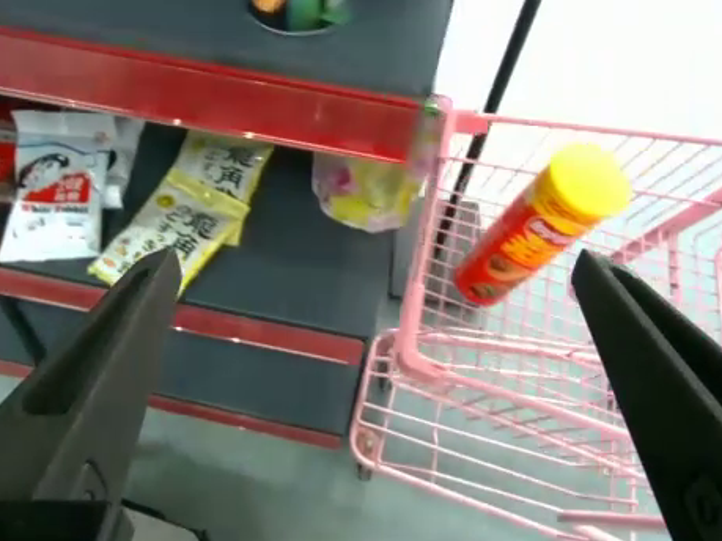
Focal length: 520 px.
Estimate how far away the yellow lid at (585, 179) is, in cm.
40.8
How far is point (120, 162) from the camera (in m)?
0.73
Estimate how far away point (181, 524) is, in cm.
100.9
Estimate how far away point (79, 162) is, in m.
0.70
